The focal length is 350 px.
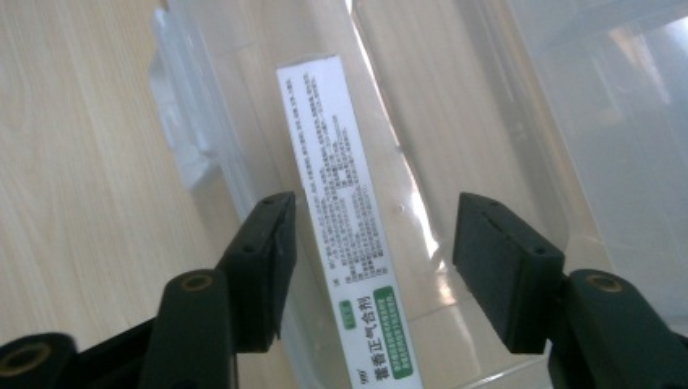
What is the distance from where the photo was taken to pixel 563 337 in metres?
0.068

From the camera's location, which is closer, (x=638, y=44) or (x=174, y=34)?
(x=174, y=34)

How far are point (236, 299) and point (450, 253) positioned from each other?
0.197 metres

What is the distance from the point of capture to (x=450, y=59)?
0.247 meters

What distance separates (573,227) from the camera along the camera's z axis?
24.7 cm

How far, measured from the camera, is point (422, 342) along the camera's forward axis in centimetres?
24.4

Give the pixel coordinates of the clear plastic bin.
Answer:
(568, 122)

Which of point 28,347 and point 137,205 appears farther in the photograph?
point 137,205

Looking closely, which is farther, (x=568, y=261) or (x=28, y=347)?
(x=568, y=261)

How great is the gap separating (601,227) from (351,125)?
215 mm

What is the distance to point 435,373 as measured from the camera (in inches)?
9.60

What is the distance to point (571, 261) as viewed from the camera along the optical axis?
247mm

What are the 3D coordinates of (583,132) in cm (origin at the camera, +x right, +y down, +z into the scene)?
(17.2, -4.5, 24.9)

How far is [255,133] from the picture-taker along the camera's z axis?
0.242 meters

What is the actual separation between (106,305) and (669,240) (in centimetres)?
39.4

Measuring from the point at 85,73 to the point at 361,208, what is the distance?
22.9 cm

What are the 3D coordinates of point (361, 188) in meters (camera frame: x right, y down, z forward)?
(0.007, -0.003, 0.142)

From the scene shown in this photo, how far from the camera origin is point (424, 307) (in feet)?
0.798
